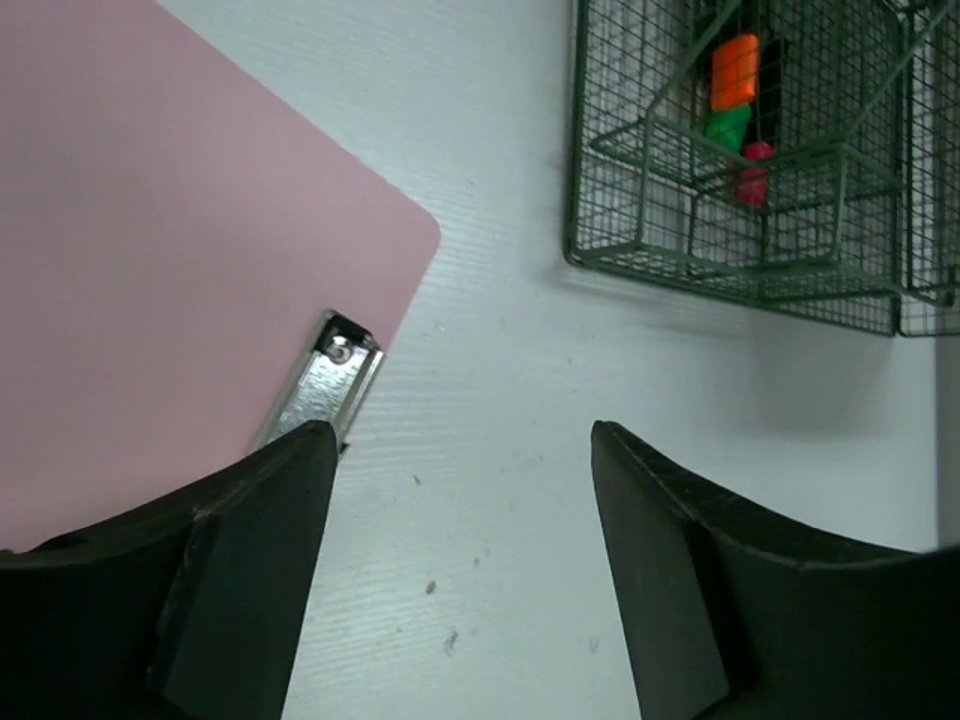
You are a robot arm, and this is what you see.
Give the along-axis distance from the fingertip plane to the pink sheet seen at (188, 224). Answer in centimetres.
The pink sheet seen at (188, 224) is 8.2 cm ahead.
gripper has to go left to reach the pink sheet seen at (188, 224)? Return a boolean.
true
